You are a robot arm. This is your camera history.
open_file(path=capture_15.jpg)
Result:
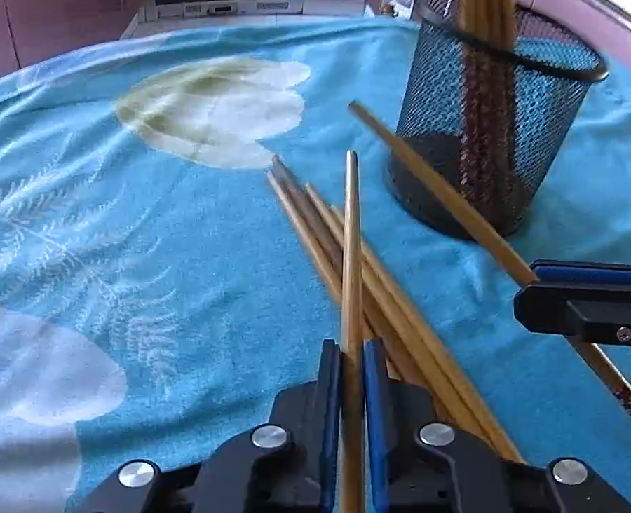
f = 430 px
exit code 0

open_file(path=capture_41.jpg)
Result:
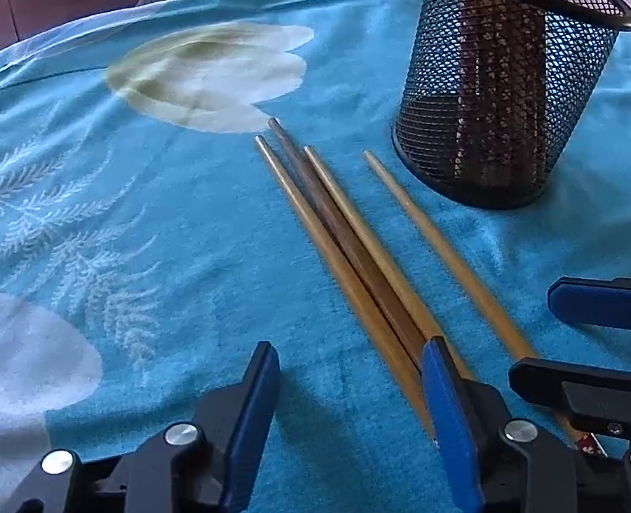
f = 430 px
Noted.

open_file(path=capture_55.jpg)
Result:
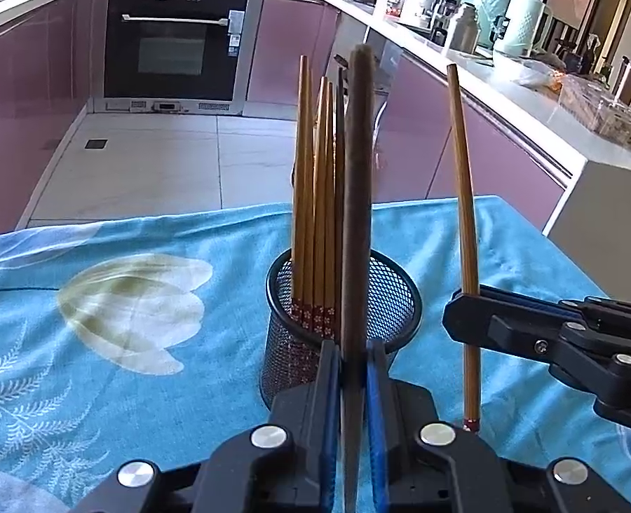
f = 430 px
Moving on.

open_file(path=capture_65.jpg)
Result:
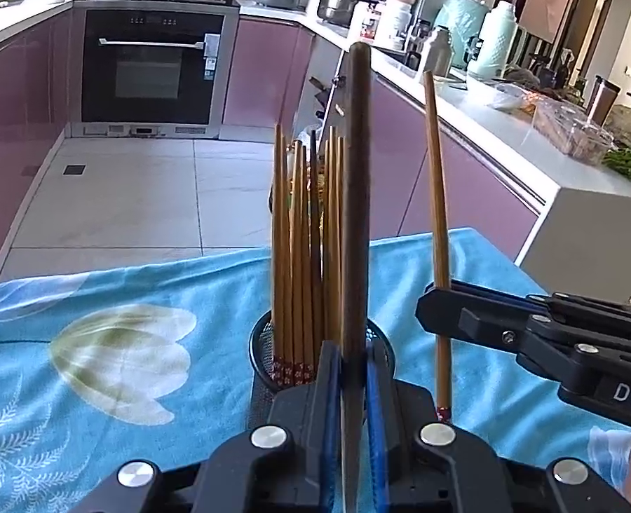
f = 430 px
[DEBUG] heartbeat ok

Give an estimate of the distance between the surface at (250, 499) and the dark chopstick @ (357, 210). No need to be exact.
3 inches
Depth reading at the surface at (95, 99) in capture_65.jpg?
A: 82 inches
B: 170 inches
A: 82 inches
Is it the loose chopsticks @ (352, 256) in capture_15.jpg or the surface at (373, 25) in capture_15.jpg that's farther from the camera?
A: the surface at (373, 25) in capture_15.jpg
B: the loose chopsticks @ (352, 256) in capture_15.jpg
A: the surface at (373, 25) in capture_15.jpg
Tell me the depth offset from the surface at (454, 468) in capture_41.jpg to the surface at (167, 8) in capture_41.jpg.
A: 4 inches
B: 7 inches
B: 7 inches
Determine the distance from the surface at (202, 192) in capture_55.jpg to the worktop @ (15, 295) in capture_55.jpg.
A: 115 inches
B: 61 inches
B: 61 inches
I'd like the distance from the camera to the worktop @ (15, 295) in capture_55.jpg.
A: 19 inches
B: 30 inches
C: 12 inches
C: 12 inches
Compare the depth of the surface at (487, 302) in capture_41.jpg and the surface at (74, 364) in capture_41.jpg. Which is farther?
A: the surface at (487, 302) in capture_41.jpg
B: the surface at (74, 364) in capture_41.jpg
A: the surface at (487, 302) in capture_41.jpg
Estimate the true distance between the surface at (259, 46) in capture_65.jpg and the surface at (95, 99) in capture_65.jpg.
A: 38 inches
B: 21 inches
A: 38 inches
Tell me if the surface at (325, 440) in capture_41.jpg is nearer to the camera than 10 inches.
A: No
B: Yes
B: Yes
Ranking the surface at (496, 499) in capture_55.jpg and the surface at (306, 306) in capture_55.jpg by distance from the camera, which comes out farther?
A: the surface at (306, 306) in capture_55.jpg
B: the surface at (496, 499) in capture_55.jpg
A: the surface at (306, 306) in capture_55.jpg
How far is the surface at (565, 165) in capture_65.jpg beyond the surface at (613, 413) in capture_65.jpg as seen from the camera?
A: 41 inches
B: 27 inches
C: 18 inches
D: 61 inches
B: 27 inches
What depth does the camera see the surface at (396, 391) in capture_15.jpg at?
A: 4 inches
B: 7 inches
A: 4 inches
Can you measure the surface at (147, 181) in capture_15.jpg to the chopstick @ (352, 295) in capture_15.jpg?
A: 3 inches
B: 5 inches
B: 5 inches
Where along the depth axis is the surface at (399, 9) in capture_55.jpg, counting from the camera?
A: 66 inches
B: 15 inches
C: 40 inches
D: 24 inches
A: 66 inches
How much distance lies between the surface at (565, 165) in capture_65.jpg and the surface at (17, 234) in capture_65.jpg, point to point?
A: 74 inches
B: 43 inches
A: 74 inches
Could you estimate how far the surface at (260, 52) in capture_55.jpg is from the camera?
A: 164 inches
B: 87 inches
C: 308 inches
B: 87 inches
